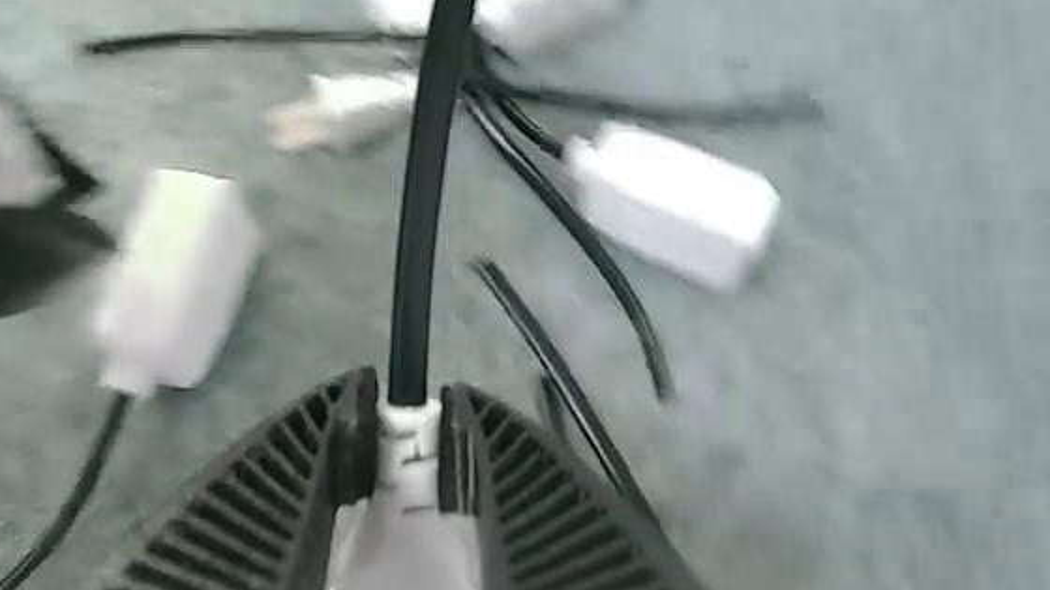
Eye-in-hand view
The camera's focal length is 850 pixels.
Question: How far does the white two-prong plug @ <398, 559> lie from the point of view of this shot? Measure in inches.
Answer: Approximately 5.1 inches.

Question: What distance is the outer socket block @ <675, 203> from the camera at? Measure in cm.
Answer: Approximately 24.0 centimeters.

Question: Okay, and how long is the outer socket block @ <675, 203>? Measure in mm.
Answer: Approximately 63 millimeters.

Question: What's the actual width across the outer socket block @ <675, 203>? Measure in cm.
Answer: Approximately 3.7 centimeters.

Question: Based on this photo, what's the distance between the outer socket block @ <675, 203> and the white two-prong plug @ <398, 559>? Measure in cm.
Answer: Approximately 14.5 centimeters.

